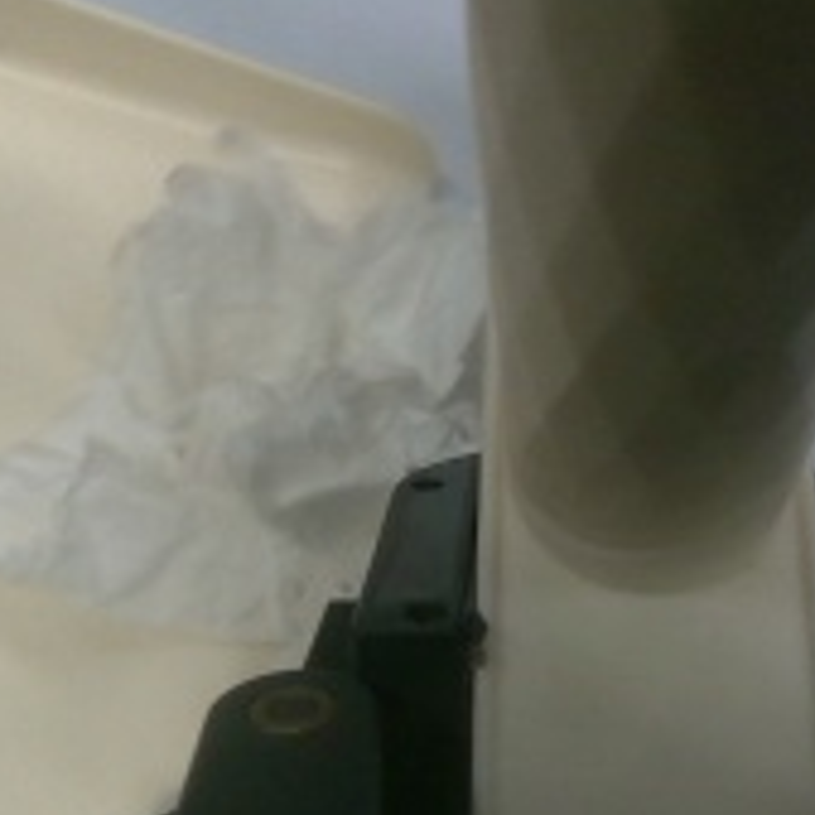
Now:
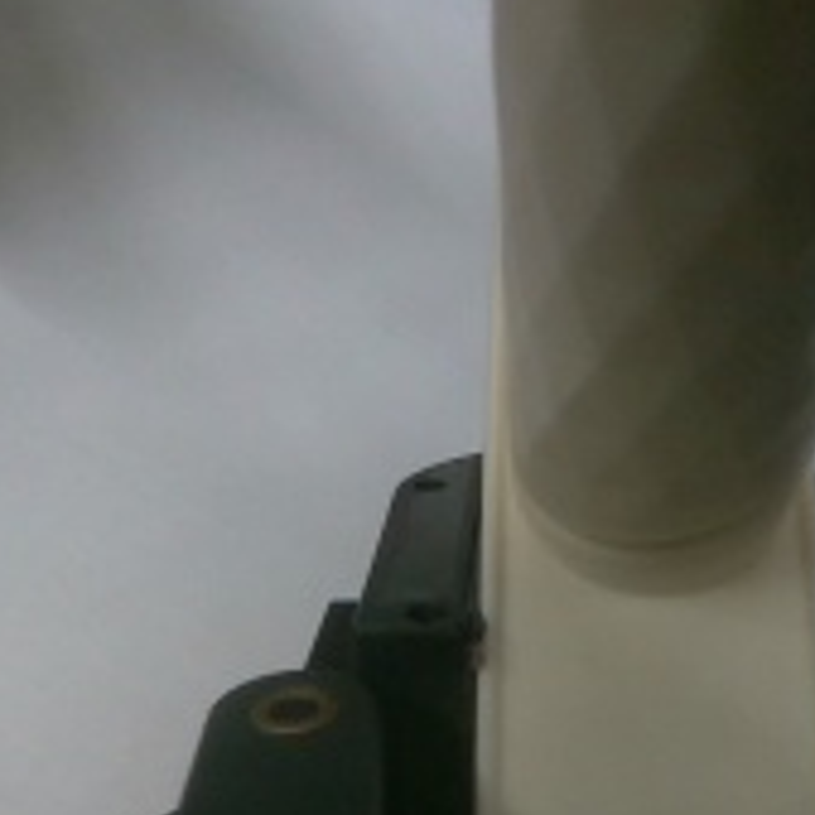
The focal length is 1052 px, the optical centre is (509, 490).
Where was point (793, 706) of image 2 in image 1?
moved
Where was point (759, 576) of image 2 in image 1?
moved
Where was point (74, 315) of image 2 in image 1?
[23, 245]
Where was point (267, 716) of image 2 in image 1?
on the gripper
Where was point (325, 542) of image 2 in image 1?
hidden
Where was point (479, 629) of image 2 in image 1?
on the gripper
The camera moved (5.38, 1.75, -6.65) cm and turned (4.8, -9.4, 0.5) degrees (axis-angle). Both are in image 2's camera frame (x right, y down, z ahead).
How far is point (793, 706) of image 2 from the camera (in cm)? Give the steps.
In image 1: it moved, so can't triangulate
Depth ≈ 7.7 cm
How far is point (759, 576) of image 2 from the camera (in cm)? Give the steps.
In image 1: it moved, so can't triangulate
Depth ≈ 8.2 cm
